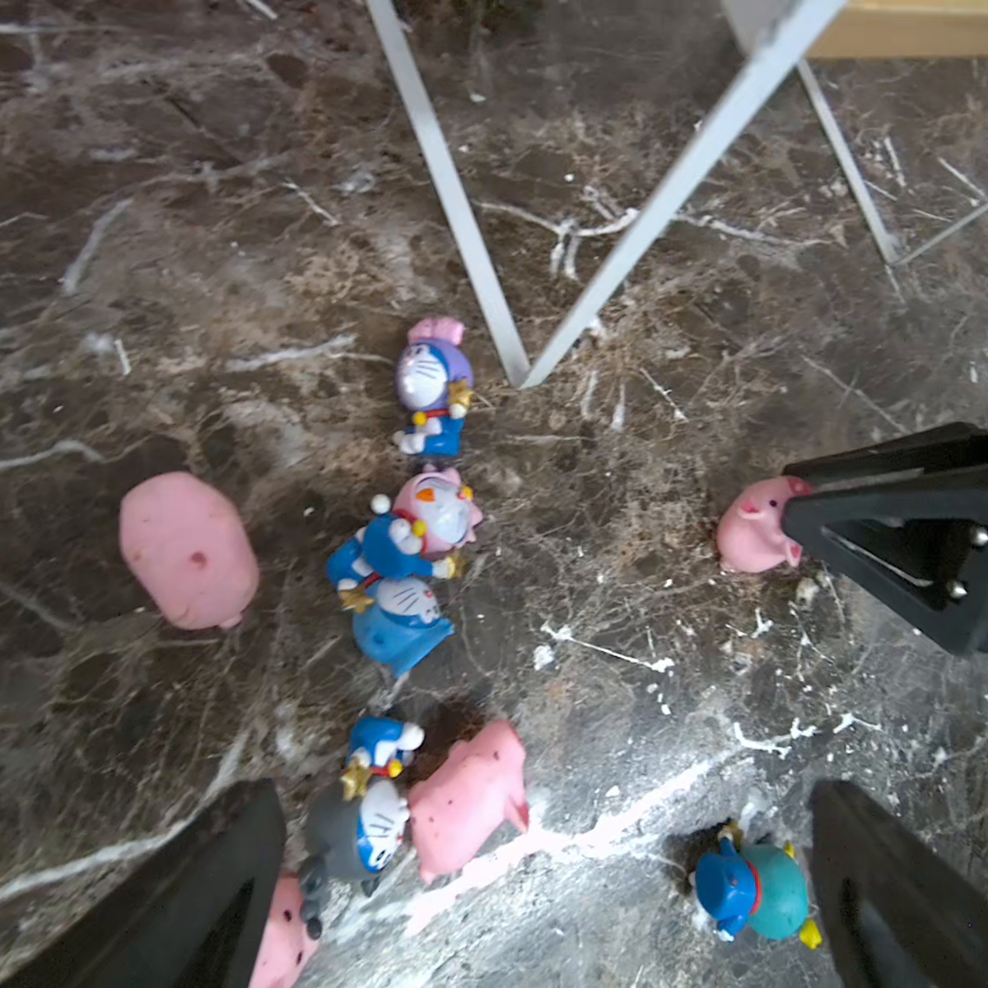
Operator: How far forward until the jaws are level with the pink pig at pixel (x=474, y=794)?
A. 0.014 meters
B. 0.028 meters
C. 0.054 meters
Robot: C
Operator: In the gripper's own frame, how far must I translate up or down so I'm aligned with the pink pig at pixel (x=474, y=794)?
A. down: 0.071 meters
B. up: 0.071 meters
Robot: A
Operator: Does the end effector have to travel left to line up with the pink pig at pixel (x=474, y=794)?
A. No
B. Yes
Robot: B
